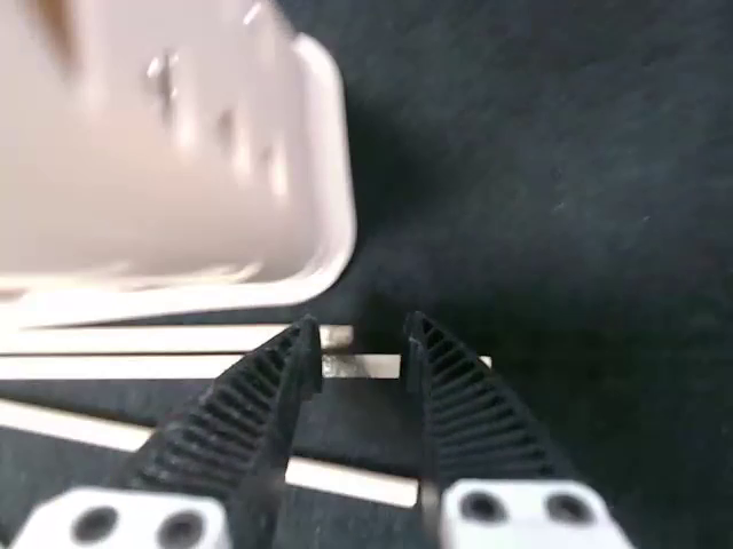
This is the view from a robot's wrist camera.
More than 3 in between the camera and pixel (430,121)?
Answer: yes
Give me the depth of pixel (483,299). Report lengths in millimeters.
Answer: 128 mm
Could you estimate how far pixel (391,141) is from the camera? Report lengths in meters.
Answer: 0.135 m
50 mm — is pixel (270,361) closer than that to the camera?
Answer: no
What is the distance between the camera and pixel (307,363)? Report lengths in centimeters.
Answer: 12.1 cm
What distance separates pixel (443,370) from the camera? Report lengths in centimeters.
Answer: 11.1 cm
